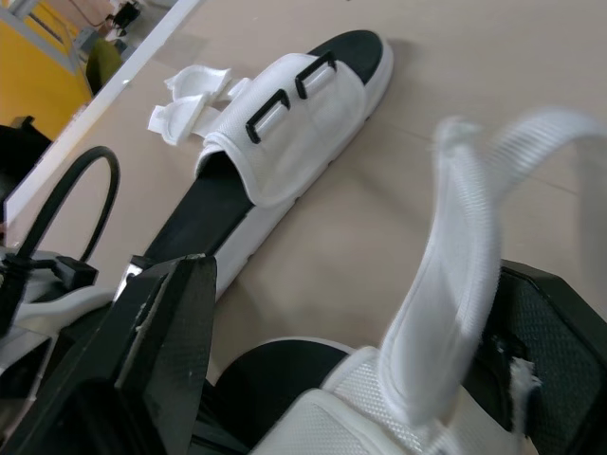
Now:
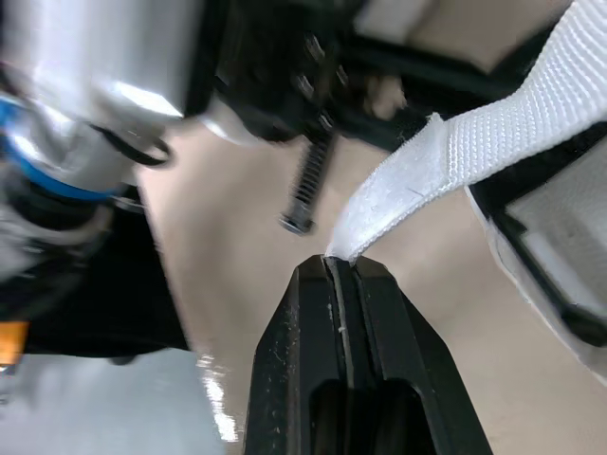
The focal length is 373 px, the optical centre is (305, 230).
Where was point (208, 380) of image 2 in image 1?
out of view
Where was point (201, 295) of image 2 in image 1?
out of view
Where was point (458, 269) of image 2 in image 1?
out of view
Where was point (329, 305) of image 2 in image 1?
on the gripper
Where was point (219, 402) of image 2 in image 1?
out of view
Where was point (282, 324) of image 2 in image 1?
on the gripper
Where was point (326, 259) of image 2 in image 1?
on the gripper
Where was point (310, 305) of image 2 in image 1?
on the gripper
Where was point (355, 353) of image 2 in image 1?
on the gripper
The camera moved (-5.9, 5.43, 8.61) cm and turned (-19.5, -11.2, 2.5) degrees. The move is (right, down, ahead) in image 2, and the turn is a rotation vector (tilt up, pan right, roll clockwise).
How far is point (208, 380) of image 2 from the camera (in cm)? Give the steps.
Match in image 1: out of view, so can't triangulate
Depth by eye ≈ 23.5 cm
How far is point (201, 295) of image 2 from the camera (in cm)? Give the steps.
Match in image 1: out of view, so can't triangulate
Depth by eye ≈ 25.6 cm
